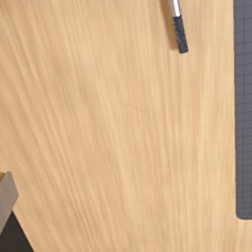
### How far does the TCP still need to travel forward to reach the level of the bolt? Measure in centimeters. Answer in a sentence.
It's 17.1 cm.

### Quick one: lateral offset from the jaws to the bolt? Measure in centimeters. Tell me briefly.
Something like 0.2 cm left.

